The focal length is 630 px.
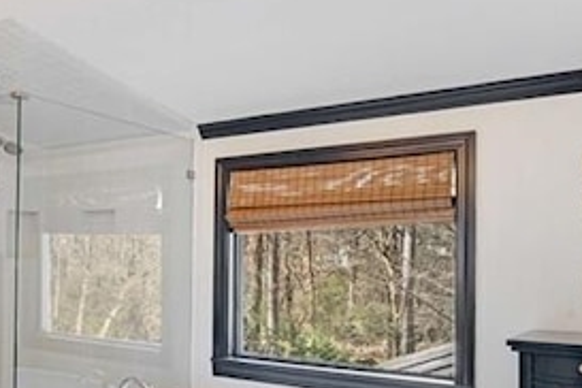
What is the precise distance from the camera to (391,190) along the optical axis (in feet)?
9.87

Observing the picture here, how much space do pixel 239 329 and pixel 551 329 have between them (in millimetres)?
1677

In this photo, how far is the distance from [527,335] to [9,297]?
277 cm

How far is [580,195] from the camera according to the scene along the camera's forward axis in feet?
8.46

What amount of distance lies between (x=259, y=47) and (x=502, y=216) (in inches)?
50.0

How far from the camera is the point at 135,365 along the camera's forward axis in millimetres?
3378

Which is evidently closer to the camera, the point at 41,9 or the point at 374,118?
the point at 41,9

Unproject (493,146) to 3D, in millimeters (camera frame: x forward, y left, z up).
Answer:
(2800, -890, 201)

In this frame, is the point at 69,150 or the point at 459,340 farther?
the point at 69,150

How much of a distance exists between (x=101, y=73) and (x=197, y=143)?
0.81 m

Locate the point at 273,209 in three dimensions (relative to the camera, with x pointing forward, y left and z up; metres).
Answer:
(3.33, 0.09, -0.09)

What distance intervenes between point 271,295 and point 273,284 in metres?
0.06

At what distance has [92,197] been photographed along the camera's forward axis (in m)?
3.57

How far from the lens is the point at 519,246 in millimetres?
2680

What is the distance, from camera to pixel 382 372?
3033 mm

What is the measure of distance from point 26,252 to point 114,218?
0.52 meters

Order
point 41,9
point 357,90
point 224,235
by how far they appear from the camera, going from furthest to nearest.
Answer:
point 224,235 → point 357,90 → point 41,9

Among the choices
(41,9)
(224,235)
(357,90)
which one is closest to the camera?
(41,9)

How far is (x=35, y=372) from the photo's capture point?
131 inches

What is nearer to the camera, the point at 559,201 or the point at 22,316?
the point at 559,201

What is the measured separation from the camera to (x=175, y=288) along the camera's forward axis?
3.56 metres

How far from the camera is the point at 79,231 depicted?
3.55 meters

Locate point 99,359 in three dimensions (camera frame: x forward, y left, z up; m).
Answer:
(3.39, 1.07, -0.92)
